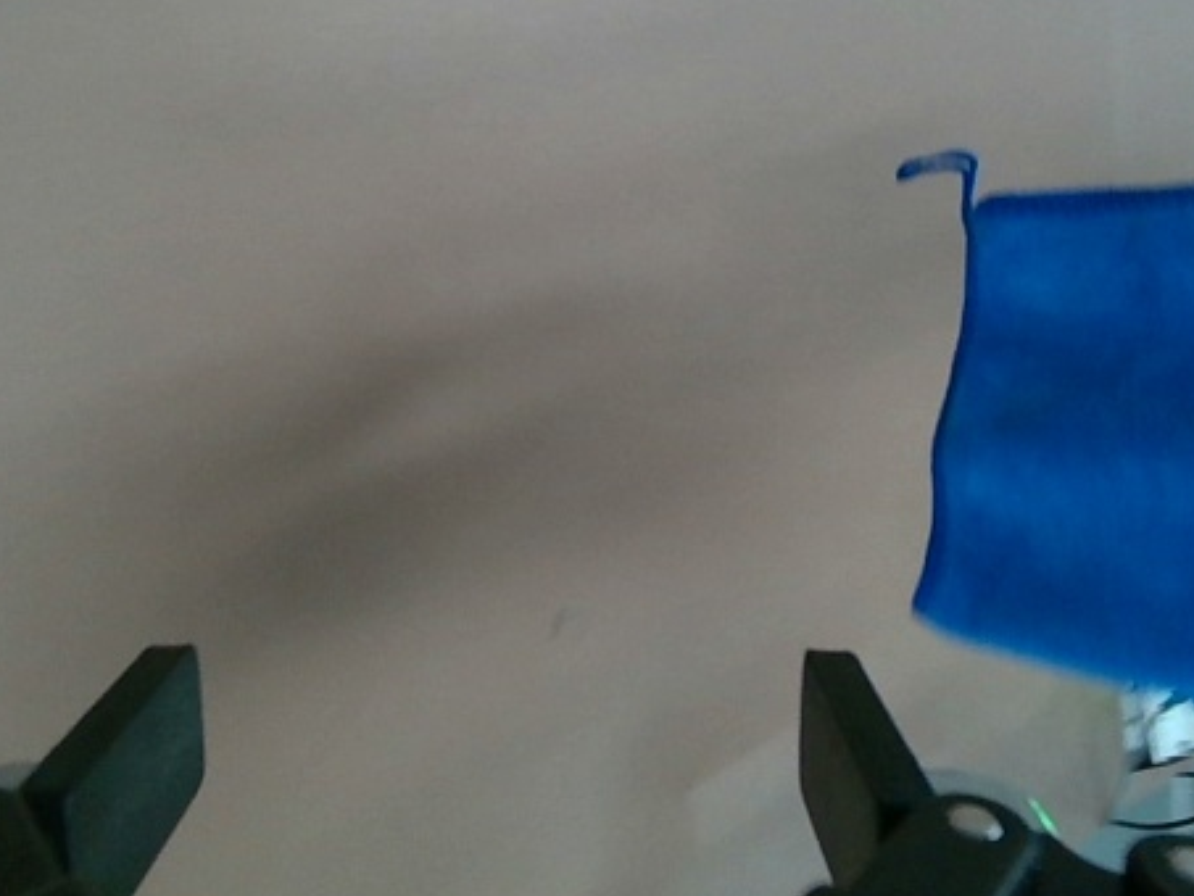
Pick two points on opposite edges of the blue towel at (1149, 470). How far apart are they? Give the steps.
Real span ≈ 14.0 cm
Endpoints: (1149, 191), (1149, 683)
Apparent span = 683 - 191 = 492 px
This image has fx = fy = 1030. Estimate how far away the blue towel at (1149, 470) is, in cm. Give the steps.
Depth = focal length · real span / apparent span = 1030 · 14.0 / 492 = 29.3 cm
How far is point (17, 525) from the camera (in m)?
0.48
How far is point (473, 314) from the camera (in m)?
0.58
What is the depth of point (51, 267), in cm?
46.8
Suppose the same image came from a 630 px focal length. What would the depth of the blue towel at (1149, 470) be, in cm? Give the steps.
Depth = focal length · real span / apparent span = 630 · 14.0 / 492 = 17.9 cm
